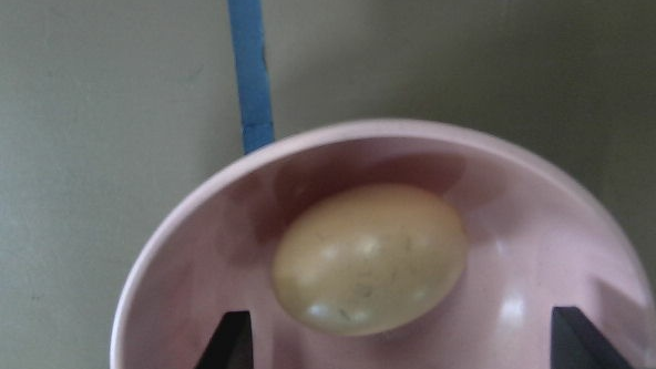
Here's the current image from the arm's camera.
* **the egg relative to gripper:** Left: 0.3 in, then up: 1.0 in, then back: 0.6 in
